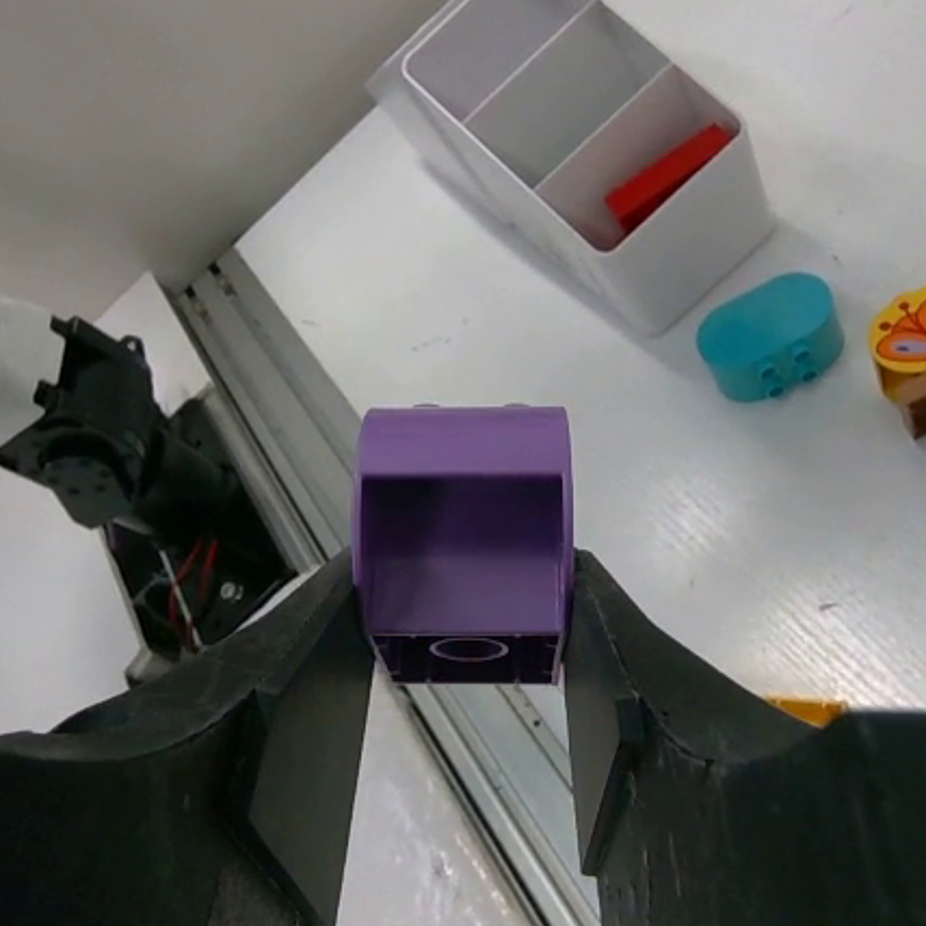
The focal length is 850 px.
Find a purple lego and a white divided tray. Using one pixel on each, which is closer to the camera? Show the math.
Purple lego: pixel (466, 487), depth ≈ 12.8 cm
White divided tray: pixel (537, 102), depth ≈ 43.7 cm
Compare the depths: 12.8 < 43.7
Closer: purple lego
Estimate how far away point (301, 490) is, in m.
0.532
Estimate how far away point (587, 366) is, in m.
0.464
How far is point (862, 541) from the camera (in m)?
0.349
